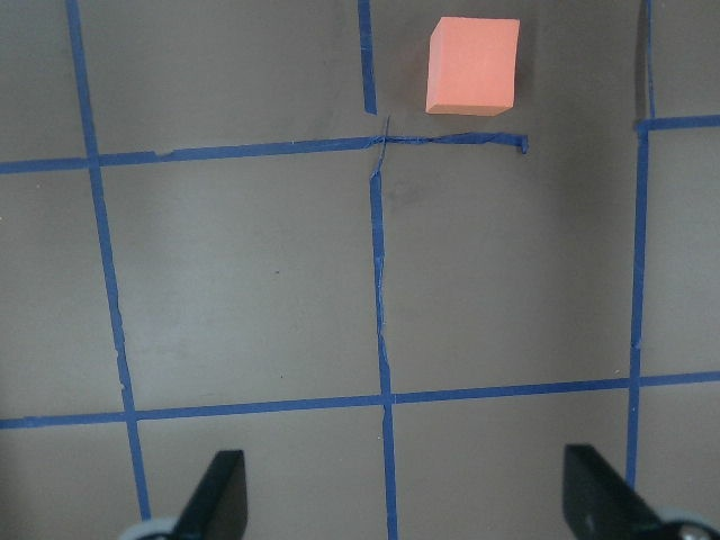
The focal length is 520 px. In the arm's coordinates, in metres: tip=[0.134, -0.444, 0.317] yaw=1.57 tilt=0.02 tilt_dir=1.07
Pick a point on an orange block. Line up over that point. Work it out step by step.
Orange block: at (474, 51)
Spot straight below the gripper: (371, 294)
Offset right in the image ≈ 0.079 m
Offset up in the image ≈ 0.193 m
Image right, in the arm's axes = (cos(yaw), sin(yaw)) = (cos(1.57), sin(1.57)) = (0.001, 1.000)
Image up, in the arm's axes = (-sin(yaw), cos(yaw)) = (-1.000, 0.001)
Move = offset right · image right + offset up · image up = 0.079 · (0.001, 1.000) + 0.193 · (-1.000, 0.001) = (-0.193, 0.079) m
Target = tip + move = (0.134, -0.444) + (-0.193, 0.079) = (-0.059, -0.365) m
Distance to move = √((-0.193)² + 0.079²) = 0.209 m
Lined up to begin with (within 0.02 m)? 0.209 ≥ 0.02, so no
